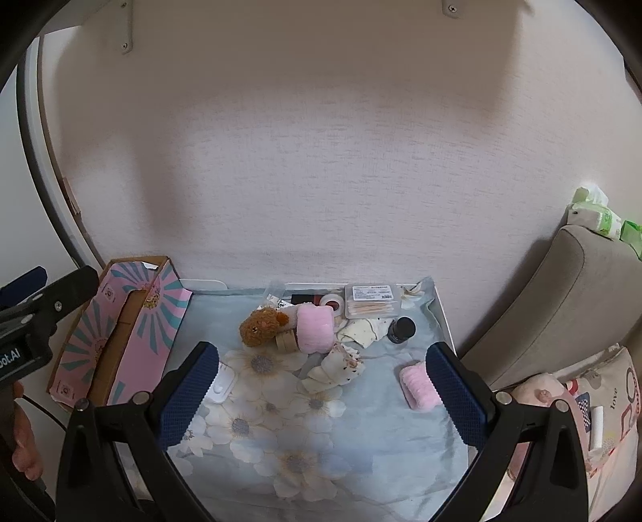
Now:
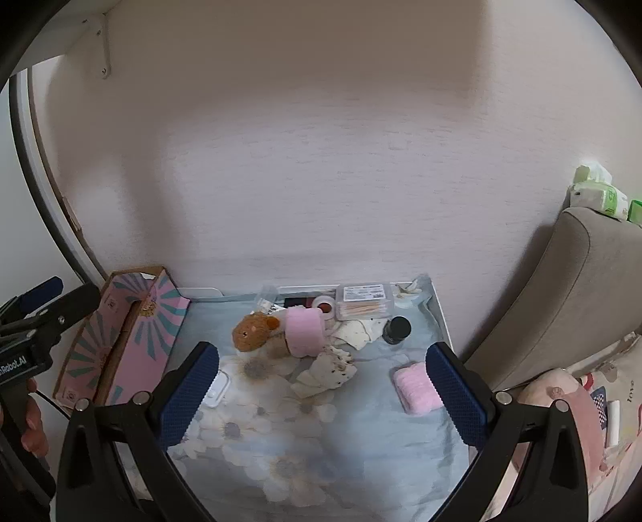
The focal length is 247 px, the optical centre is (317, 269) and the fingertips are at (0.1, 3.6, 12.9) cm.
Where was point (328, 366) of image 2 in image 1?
[341, 363]
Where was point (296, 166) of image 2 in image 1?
[320, 165]
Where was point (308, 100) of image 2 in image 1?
[341, 101]
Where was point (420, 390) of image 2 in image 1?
[426, 387]
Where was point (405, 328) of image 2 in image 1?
[410, 328]
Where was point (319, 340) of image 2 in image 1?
[330, 337]
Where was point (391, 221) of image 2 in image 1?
[404, 226]
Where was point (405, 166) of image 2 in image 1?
[424, 175]
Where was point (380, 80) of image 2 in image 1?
[413, 91]
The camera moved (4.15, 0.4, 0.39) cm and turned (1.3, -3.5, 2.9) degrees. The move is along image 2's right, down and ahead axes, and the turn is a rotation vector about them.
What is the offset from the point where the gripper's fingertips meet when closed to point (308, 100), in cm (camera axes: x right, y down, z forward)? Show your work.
Same point in image 1: (341, 101)
Lens distortion: too large to triangulate
Depth by eye ~ 22.1 cm
Right of the camera ~ -1.0 cm
Down from the camera ~ -18.3 cm
Offset = (right, down, depth) - fingertips = (-1.0, -18.3, 22.1) - (0.1, 3.6, 12.9) = (-1.1, -21.9, 9.2) cm
Between the fingers? no
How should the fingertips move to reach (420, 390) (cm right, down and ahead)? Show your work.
Same point in image 1: (426, 387)
Lens distortion: too large to triangulate
Depth by eye ~ 26.4 cm
Right of the camera ~ 12.9 cm
Down from the camera ~ 15.1 cm
Offset = (right, down, depth) - fingertips = (12.9, 15.1, 26.4) - (0.1, 3.6, 12.9) = (12.8, 11.5, 13.5) cm
Between the fingers? no
